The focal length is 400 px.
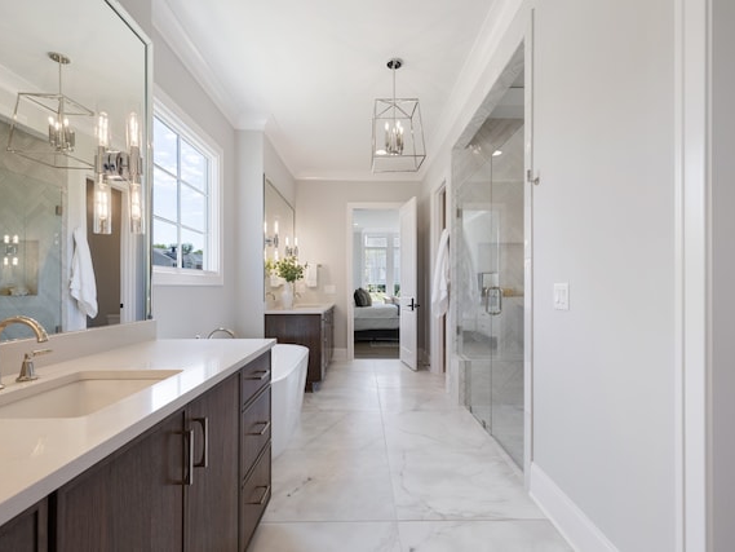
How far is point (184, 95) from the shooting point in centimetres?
279

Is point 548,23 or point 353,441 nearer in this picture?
point 548,23

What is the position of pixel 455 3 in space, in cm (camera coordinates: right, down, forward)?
(51, -158, 234)

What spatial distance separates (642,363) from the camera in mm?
1259

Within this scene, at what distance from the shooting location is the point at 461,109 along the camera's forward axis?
11.3ft

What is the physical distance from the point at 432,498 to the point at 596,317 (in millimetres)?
1220

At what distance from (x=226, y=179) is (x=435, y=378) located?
10.1 ft

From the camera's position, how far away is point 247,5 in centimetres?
237

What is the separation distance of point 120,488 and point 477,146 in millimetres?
3261

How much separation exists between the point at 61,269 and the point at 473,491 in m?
2.10

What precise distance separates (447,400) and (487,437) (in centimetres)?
94

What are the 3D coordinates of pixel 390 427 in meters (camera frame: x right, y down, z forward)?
(0.18, 1.15, 3.05)

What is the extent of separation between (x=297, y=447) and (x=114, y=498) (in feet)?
6.77

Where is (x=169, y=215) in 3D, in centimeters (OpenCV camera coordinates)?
(-134, -41, 274)

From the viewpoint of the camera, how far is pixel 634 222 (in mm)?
1293

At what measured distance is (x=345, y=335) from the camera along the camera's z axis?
226 inches

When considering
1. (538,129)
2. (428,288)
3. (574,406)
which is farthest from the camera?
(428,288)

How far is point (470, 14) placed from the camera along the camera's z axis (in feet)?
8.01

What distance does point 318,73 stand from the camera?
312 cm

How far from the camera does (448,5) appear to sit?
236 cm

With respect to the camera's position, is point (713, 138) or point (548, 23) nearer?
point (713, 138)

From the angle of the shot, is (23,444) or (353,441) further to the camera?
(353,441)

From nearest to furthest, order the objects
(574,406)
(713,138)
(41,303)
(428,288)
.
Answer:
(713,138), (41,303), (574,406), (428,288)
